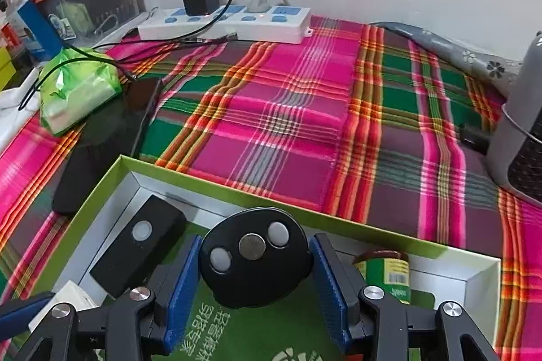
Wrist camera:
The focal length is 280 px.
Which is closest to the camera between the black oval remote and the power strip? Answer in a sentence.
That's the black oval remote.
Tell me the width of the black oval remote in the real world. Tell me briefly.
Somewhere near 4 cm.
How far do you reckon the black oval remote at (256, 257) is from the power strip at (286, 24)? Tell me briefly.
~28 cm
